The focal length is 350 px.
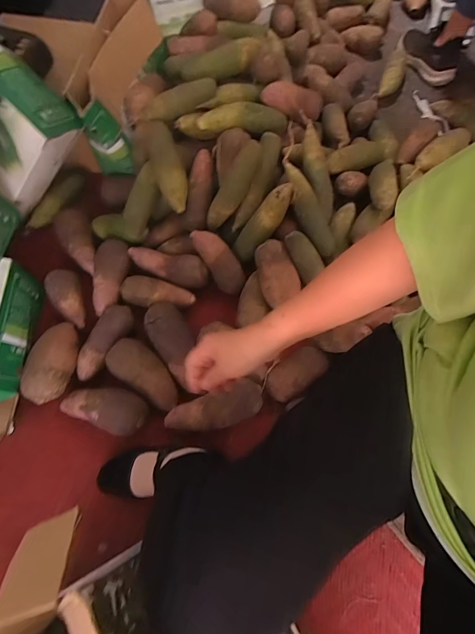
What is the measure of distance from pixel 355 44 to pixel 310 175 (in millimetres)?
679

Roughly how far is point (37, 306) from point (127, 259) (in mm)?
227

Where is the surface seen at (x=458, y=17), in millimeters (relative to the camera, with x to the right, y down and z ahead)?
(599, -810, 936)

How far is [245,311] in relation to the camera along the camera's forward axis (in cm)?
73.2

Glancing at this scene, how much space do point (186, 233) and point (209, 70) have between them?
0.39 meters

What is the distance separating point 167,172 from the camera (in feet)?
2.38

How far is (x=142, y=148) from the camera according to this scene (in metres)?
0.79

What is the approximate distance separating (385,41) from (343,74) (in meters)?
0.27

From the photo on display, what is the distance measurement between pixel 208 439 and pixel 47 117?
2.245 feet

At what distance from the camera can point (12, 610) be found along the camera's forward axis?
295mm

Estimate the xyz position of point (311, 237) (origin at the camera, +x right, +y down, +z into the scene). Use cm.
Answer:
(15.3, -16.3, 71.1)

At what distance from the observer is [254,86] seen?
2.643ft

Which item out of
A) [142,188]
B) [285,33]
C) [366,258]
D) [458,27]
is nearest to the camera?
[366,258]

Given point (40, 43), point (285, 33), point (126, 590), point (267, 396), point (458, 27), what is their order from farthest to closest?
point (285, 33) → point (458, 27) → point (40, 43) → point (267, 396) → point (126, 590)

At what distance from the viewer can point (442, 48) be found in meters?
0.98

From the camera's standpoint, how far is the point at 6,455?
27.23 inches

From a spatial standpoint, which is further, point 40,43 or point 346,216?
point 40,43

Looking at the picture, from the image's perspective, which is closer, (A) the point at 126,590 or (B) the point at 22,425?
(A) the point at 126,590

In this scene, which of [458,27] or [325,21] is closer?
[458,27]

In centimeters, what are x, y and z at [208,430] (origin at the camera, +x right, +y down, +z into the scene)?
(-5.6, 21.7, 66.3)

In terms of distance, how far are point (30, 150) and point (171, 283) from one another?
1.184 feet

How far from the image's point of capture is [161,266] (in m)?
0.77

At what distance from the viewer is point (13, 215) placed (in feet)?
2.30
